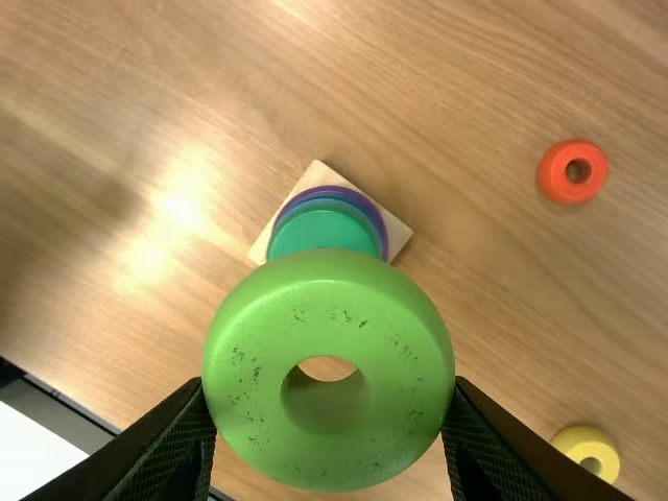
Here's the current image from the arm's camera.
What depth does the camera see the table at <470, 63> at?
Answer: 279mm
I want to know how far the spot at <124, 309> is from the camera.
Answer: 314mm
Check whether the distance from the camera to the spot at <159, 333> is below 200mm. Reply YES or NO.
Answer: NO
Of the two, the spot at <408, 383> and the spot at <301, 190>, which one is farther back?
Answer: the spot at <301, 190>
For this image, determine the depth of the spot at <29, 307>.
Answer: 316mm
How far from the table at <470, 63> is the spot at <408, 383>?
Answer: 266mm
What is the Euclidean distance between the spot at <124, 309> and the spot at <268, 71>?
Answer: 210mm
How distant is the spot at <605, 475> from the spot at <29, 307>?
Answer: 459mm
